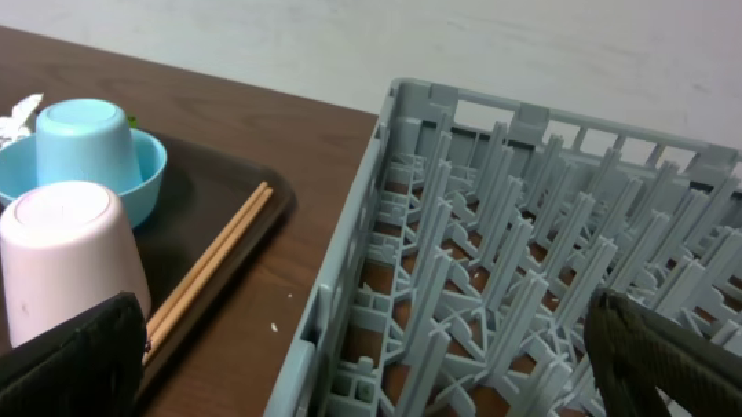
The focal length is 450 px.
In the gripper's forward direction, the gap from the tips to the white cup measures 105 mm.
The Euclidean distance from the gripper fingertips to the light blue bowl at [11, 171] is 332 mm.
The sideways correction needed to align the end effector with the white cup is 138 mm to the left.
